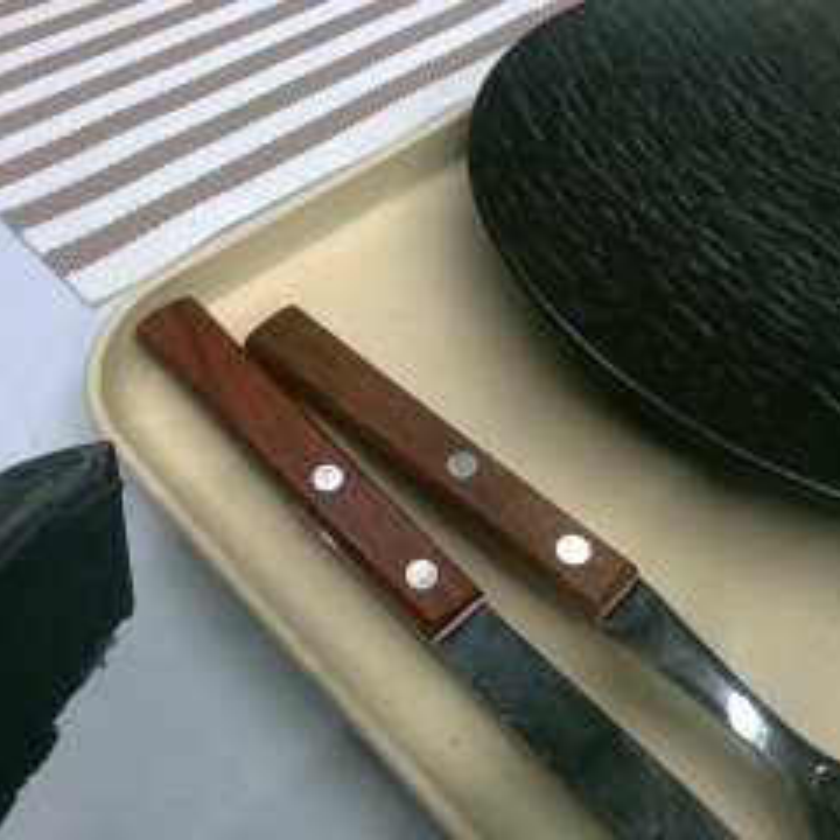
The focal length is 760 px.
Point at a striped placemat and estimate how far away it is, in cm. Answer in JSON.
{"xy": [134, 120], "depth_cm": 23.8}
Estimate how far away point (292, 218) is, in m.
0.195
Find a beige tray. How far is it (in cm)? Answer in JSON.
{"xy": [372, 253], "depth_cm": 20.2}
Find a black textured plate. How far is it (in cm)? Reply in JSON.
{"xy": [824, 201], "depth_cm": 20.7}
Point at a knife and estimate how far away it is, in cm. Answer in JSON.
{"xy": [628, 789], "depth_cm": 12.4}
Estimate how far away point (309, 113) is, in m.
0.243
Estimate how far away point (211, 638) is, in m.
0.144
